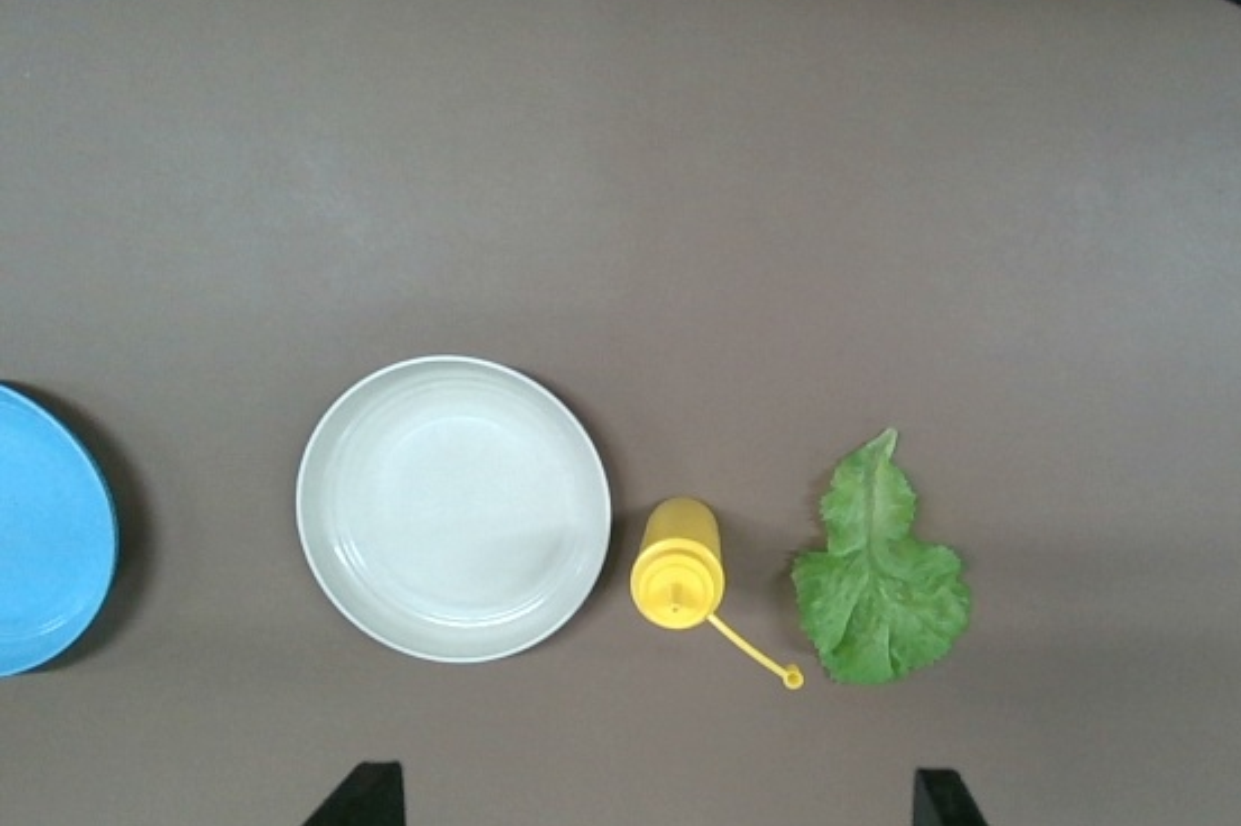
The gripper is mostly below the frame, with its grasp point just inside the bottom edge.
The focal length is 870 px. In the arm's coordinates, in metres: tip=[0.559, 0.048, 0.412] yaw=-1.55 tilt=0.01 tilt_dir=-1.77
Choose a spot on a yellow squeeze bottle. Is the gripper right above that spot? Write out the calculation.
Yellow squeeze bottle: at (678, 562)
Spot straight below the gripper: (692, 488)
Gap right in the image ≈ -0.005 m
Gap up in the image ≈ -0.017 m
Image right, in the arm's axes = (cos(yaw), sin(yaw)) = (cos(-1.55), sin(-1.55)) = (0.021, -1.000)
Image up, in the arm's axes = (-sin(yaw), cos(yaw)) = (1.000, 0.021)
Move = gap right × image right + gap up × image up = -0.005 × (0.021, -1.000) + (-0.017) × (1.000, 0.021) = (-0.017, 0.005) m
New position = tip + move = (0.559, 0.048) + (-0.017, 0.005) = (0.542, 0.053) m
Distance to move = √((-0.017)² + 0.005²) = 0.018 m
Lined up (within 0.02 m)? 0.018 < 0.02, so yes
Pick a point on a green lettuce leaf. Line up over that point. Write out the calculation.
Green lettuce leaf: at (880, 582)
Spot straight below the gripper: (692, 488)
Gap right in the image ≈ 0.124 m
Gap up in the image ≈ -0.064 m
Image right, in the arm's axes = (cos(yaw), sin(yaw)) = (cos(-1.55), sin(-1.55)) = (0.021, -1.000)
Image up, in the arm's axes = (-sin(yaw), cos(yaw)) = (1.000, 0.021)
Move = gap right × image right + gap up × image up = 0.124 × (0.021, -1.000) + (-0.064) × (1.000, 0.021) = (-0.061, -0.125) m
New position = tip + move = (0.559, 0.048) + (-0.061, -0.125) = (0.498, -0.077) m
Distance to move = √((-0.061)² + (-0.125)²) = 0.139 m
Lined up before moving (within 0.02 m)? 0.139 ≥ 0.02, so no
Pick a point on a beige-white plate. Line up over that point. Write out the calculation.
Beige-white plate: at (454, 506)
Spot straight below the gripper: (692, 488)
Gap right in the image ≈ -0.155 m
Gap up in the image ≈ -0.008 m
Image right, in the arm's axes = (cos(yaw), sin(yaw)) = (cos(-1.55), sin(-1.55)) = (0.021, -1.000)
Image up, in the arm's axes = (-sin(yaw), cos(yaw)) = (1.000, 0.021)
Move = gap right × image right + gap up × image up = -0.155 × (0.021, -1.000) + (-0.008) × (1.000, 0.021) = (-0.011, 0.155) m
New position = tip + move = (0.559, 0.048) + (-0.011, 0.155) = (0.548, 0.203) m
Distance to move = √((-0.011)² + 0.155²) = 0.155 m
Lined up before moving (within 0.02 m)? 0.155 ≥ 0.02, so no
